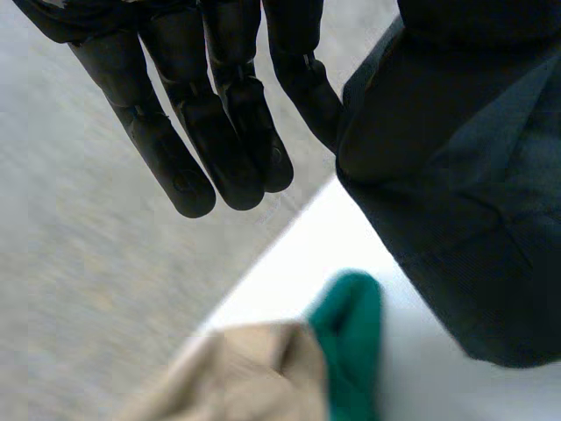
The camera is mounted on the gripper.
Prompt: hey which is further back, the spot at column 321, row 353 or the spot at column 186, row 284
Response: the spot at column 186, row 284

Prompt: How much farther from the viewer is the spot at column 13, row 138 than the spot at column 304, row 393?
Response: ~22.1cm

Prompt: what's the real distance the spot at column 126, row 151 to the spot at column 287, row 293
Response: ~30.1cm

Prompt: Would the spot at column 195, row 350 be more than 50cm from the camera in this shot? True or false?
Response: false

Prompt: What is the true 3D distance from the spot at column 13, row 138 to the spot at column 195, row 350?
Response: ~38.1cm

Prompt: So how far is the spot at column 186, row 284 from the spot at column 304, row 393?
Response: ~37.4cm

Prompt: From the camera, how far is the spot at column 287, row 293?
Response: ~44.9cm

